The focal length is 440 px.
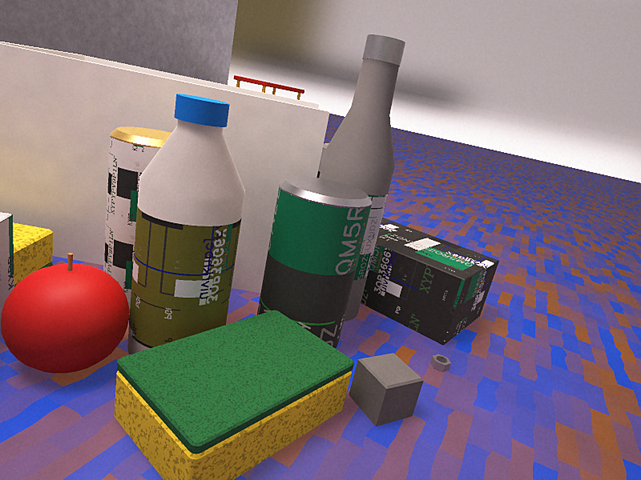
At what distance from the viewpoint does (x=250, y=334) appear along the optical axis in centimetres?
27.0

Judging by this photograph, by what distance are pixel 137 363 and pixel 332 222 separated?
0.139 metres

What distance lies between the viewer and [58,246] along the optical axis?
39.3cm

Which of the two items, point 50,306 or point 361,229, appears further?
point 361,229

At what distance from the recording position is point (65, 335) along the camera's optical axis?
23.2 cm

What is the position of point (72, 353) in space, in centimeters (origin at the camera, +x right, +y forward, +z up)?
(-13.3, 23.7, -6.1)

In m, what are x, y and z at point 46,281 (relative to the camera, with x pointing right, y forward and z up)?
(-0.148, 0.240, -0.022)

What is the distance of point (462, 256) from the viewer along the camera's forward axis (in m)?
0.423

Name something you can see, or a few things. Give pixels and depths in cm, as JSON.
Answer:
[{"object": "bottle", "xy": [186, 230], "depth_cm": 24.8}, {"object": "box", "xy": [426, 282], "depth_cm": 38.3}, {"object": "can", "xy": [314, 253], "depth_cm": 29.0}, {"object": "cube", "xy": [385, 388], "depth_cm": 25.9}]

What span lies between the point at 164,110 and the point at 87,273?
161mm

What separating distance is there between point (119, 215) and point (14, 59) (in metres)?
0.169

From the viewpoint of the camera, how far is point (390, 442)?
0.259 m

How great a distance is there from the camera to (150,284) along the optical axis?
26.1cm

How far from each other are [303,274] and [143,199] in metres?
0.109

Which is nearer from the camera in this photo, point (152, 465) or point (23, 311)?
point (152, 465)

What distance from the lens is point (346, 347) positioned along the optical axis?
1.140 ft

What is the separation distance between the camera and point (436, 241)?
45.6cm

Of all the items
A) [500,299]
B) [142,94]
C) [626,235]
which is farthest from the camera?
[626,235]
